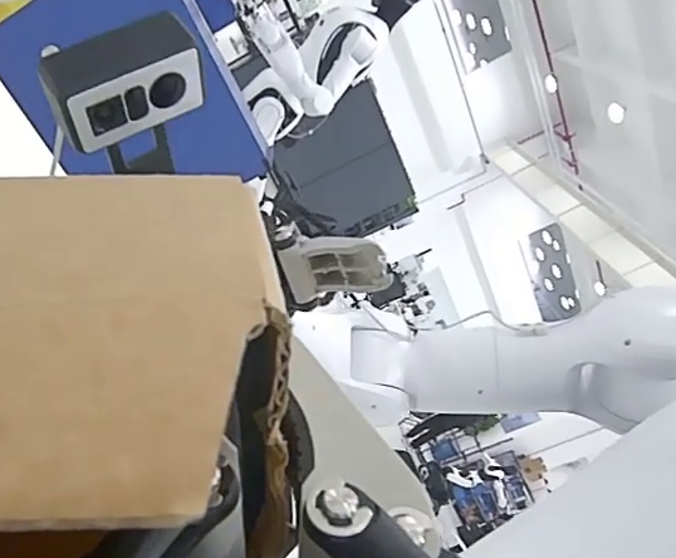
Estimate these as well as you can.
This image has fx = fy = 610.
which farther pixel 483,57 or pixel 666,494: pixel 483,57
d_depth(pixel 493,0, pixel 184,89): 649.6 cm
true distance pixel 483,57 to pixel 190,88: 714.6 cm
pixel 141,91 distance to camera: 25.3 cm
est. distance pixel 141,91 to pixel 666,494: 38.6 cm
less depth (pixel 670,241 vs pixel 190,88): pixel 190,88
